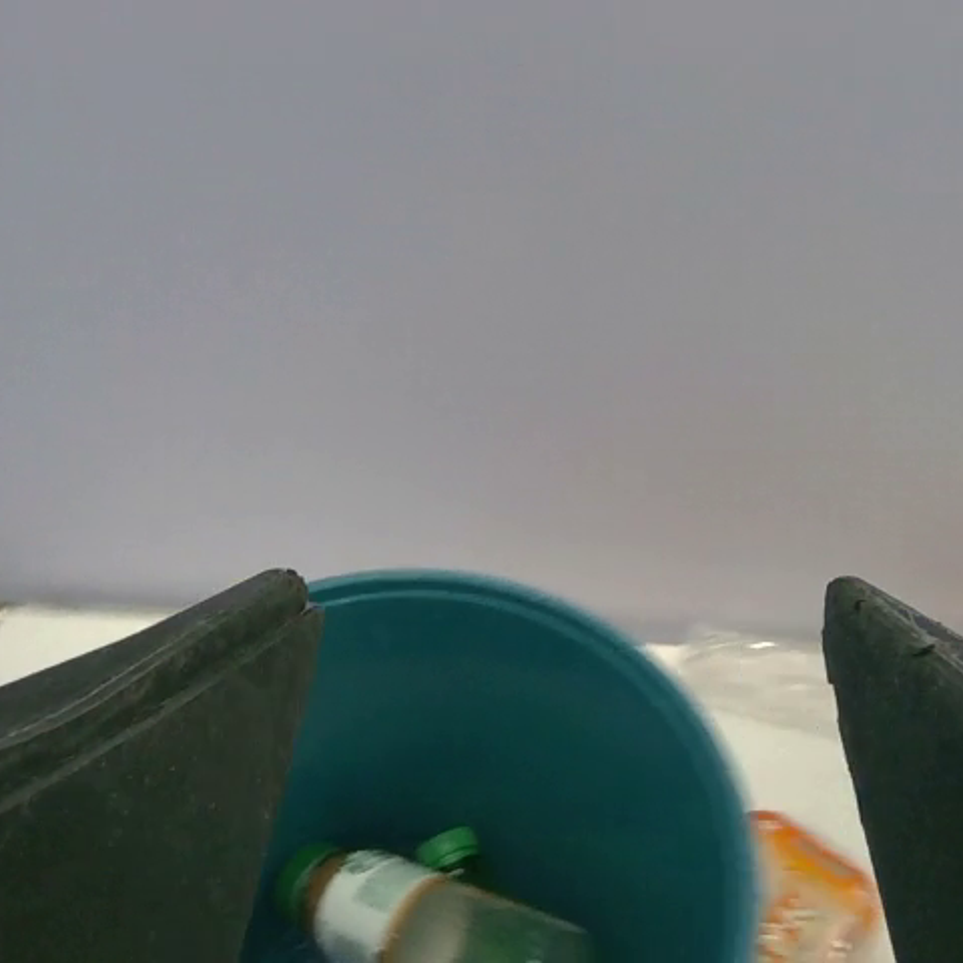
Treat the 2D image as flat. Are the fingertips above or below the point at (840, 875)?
above
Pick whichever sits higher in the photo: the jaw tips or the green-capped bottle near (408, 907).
the jaw tips
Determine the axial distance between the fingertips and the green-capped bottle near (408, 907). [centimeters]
2.0 centimeters
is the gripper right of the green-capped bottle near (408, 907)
yes
